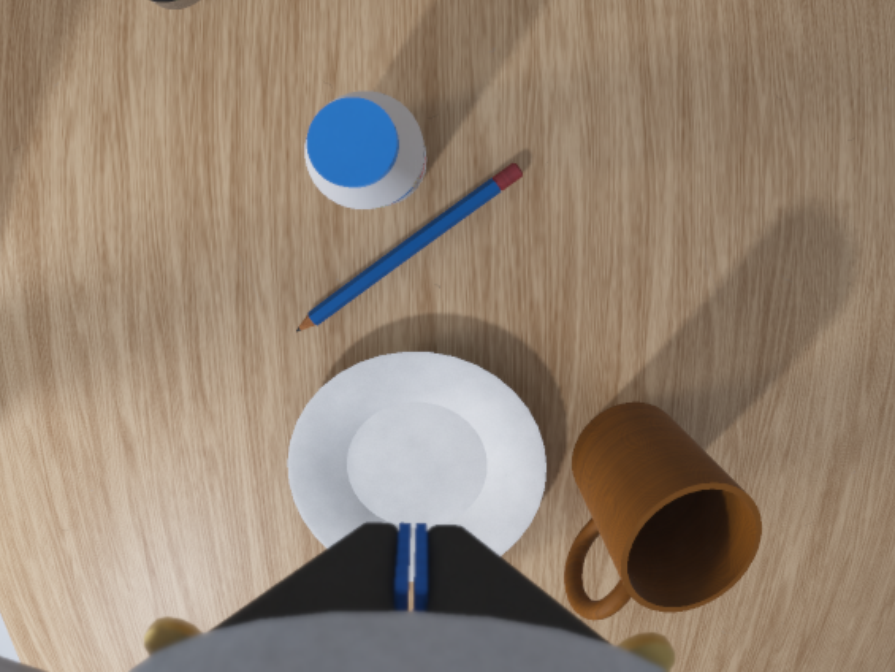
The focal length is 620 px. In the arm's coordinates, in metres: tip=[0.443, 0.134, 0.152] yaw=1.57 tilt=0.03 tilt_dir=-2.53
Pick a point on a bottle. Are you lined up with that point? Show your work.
Bottle: pixel (365, 151)
Spot straight below the gripper: (428, 297)
Offset right in the image: about -0.022 m
Offset up in the image: about 0.067 m
Image right, in the arm's axes = (cos(yaw), sin(yaw)) = (cos(1.57), sin(1.57)) = (0.001, 1.000)
Image up, in the arm's axes = (-sin(yaw), cos(yaw)) = (-1.000, 0.001)
Move = offset right * image right + offset up * image up = -0.022 * (0.001, 1.000) + 0.067 * (-1.000, 0.001) = (-0.067, -0.022) m
Goal = tip + move = (0.443, 0.134) + (-0.067, -0.022) = (0.376, 0.112) m
Distance to move = sqrt((-0.067)^2 + (-0.022)^2) = 0.071 m
Lined up (within 0.02 m)? 0.071 >= 0.02, so no
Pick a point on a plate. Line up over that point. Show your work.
Plate: pixel (417, 452)
Spot straight below the gripper: (428, 297)
Offset right in the image: about -0.003 m
Offset up in the image: about -0.086 m
Image right, in the arm's axes = (cos(yaw), sin(yaw)) = (cos(1.57), sin(1.57)) = (0.001, 1.000)
Image up, in the arm's axes = (-sin(yaw), cos(yaw)) = (-1.000, 0.001)
Move = offset right * image right + offset up * image up = -0.003 * (0.001, 1.000) + (-0.086) * (-1.000, 0.001) = (0.086, -0.003) m
Goal = tip + move = (0.443, 0.134) + (0.086, -0.003) = (0.529, 0.131) m
Distance to move = sqrt(0.086^2 + (-0.003)^2) = 0.086 m
Lined up already (within 0.02 m)? 0.086 >= 0.02, so no
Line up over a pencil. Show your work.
Pencil: pixel (412, 246)
Spot straight below the gripper: (428, 297)
Offset right in the image: about -0.009 m
Offset up in the image: about 0.027 m
Image right, in the arm's axes = (cos(yaw), sin(yaw)) = (cos(1.57), sin(1.57)) = (0.001, 1.000)
Image up, in the arm's axes = (-sin(yaw), cos(yaw)) = (-1.000, 0.001)
Move = offset right * image right + offset up * image up = -0.009 * (0.001, 1.000) + 0.027 * (-1.000, 0.001) = (-0.027, -0.009) m
Goal = tip + move = (0.443, 0.134) + (-0.027, -0.009) = (0.416, 0.125) m
Distance to move = sqrt((-0.027)^2 + (-0.009)^2) = 0.028 m
Lined up already (within 0.02 m)? 0.028 >= 0.02, so no
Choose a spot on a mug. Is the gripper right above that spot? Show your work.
Mug: pixel (681, 538)
Spot straight below the gripper: (428, 297)
Offset right in the image: about 0.137 m
Offset up in the image: about -0.113 m
Image right, in the arm's axes = (cos(yaw), sin(yaw)) = (cos(1.57), sin(1.57)) = (0.001, 1.000)
Image up, in the arm's axes = (-sin(yaw), cos(yaw)) = (-1.000, 0.001)
Move = offset right * image right + offset up * image up = 0.137 * (0.001, 1.000) + (-0.113) * (-1.000, 0.001) = (0.113, 0.137) m
Goal = tip + move = (0.443, 0.134) + (0.113, 0.137) = (0.556, 0.271) m
Distance to move = sqrt(0.113^2 + 0.137^2) = 0.178 m
Lined up (within 0.02 m)? 0.178 >= 0.02, so no
